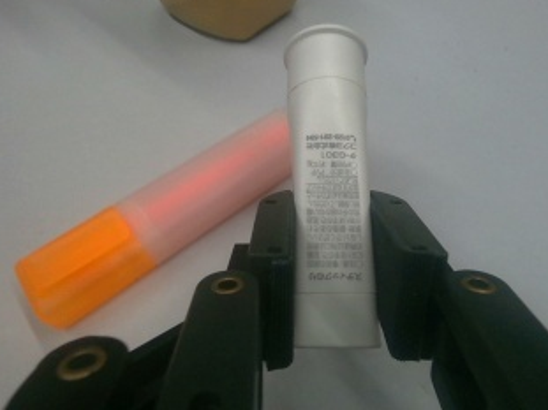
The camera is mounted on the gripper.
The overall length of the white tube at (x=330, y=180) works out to 7 cm.
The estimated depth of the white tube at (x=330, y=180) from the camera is 8 cm.
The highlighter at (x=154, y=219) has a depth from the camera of 13 cm.
